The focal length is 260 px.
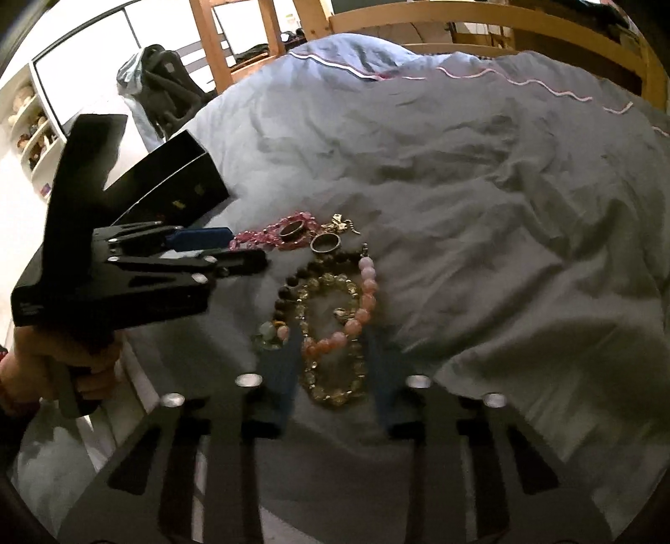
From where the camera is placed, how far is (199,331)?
0.147 meters

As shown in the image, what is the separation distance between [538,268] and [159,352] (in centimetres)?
24.1

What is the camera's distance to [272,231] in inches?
7.56

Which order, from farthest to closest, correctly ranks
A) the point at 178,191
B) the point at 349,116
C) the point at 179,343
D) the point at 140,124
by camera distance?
the point at 140,124, the point at 349,116, the point at 178,191, the point at 179,343

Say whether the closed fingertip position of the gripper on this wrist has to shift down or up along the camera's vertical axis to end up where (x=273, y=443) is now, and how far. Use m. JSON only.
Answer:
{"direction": "down", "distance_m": 0.043}

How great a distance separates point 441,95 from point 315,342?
1.018ft

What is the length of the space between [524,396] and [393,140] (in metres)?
0.219

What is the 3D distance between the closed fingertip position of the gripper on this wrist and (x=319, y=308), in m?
0.023

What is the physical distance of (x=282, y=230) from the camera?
18.8cm

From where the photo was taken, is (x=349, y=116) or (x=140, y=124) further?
(x=140, y=124)

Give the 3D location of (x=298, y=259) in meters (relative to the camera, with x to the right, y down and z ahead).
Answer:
(-0.024, -0.008, 0.168)

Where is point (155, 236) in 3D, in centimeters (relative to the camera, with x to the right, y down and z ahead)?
(-13.8, -2.7, 16.2)

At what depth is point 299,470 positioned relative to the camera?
88 millimetres

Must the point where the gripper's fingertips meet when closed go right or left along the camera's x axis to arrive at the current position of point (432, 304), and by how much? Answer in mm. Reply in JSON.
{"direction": "right", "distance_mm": 46}

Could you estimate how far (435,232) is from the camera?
14.1 cm

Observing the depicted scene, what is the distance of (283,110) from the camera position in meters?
0.315

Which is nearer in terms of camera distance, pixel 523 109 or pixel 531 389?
pixel 531 389

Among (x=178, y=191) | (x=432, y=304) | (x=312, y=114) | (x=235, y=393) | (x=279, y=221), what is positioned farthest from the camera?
(x=312, y=114)

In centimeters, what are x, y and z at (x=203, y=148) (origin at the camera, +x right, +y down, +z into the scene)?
(-13.9, -12.9, 22.5)

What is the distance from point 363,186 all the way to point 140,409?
0.237 metres

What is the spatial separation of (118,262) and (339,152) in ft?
0.682

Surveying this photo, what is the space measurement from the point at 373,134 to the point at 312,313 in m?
0.186

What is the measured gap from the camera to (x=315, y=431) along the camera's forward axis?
0.317 feet

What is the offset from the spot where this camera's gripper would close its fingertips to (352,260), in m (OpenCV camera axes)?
(0.009, -0.042, 0.023)

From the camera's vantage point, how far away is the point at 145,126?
3.091 ft

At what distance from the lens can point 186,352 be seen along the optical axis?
0.140 m

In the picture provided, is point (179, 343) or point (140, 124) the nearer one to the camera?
point (179, 343)
